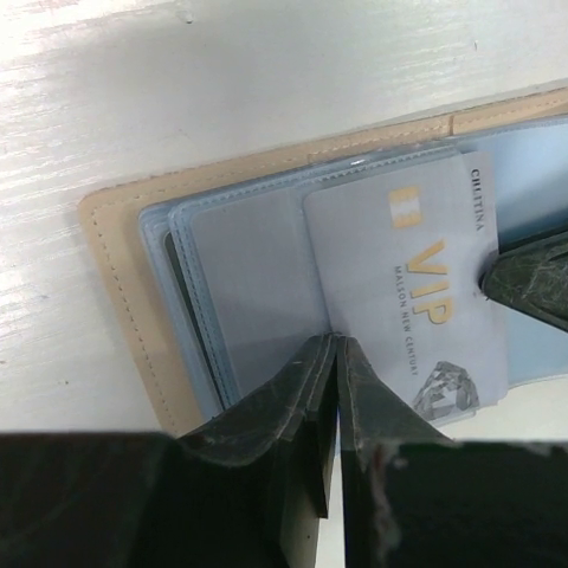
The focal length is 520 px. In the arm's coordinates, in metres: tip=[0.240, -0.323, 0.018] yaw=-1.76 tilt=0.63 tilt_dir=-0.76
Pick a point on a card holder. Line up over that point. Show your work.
Card holder: at (116, 255)
Going straight down, the gripper lands at: (323, 332)
Offset right in the image ≈ -0.053 m
Offset up in the image ≈ 0.033 m
Image right, in the arm's axes = (cos(yaw), sin(yaw)) = (cos(-1.76), sin(-1.76)) = (-0.188, -0.982)
Image up, in the arm's axes = (-sin(yaw), cos(yaw)) = (0.982, -0.188)
Move = offset right × image right + offset up × image up = -0.053 × (-0.188, -0.982) + 0.033 × (0.982, -0.188) = (0.042, 0.046) m
Target = tip + move = (0.240, -0.323) + (0.042, 0.046) = (0.282, -0.277) m
Length of the move = √(0.042² + 0.046²) = 0.062 m
Already lined up (within 0.02 m)? 0.062 ≥ 0.02, so no
